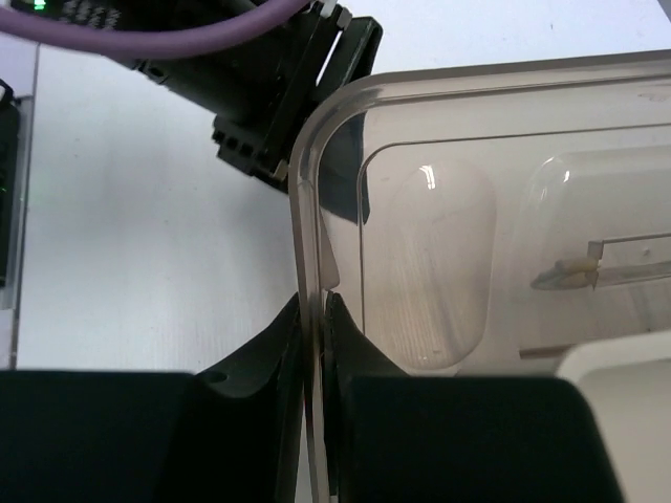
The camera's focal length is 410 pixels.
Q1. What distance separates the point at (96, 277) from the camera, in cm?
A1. 36.8

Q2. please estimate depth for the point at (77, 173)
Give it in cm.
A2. 40.4

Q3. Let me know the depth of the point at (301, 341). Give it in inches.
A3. 4.3

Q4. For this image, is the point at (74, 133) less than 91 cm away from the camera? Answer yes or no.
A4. Yes

